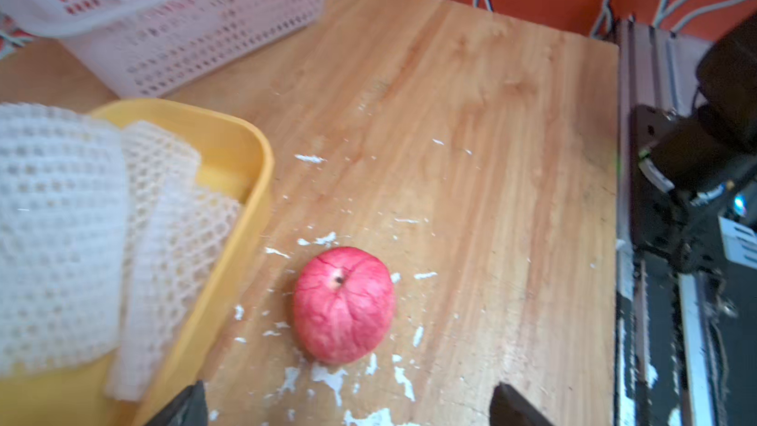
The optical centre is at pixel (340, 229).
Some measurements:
With the camera at the origin and axes x forward, y left, z up, what are the coordinates of the apple in cm? Answer: (18.3, 0.2, -3.8)
